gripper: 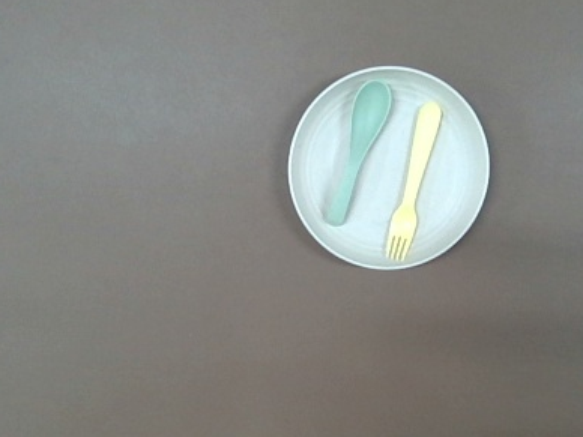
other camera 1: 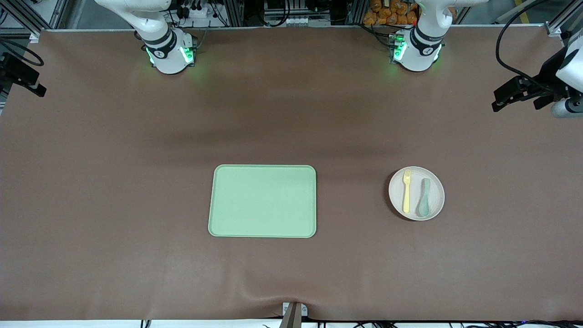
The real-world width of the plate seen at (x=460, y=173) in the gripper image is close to 8.0 inches.
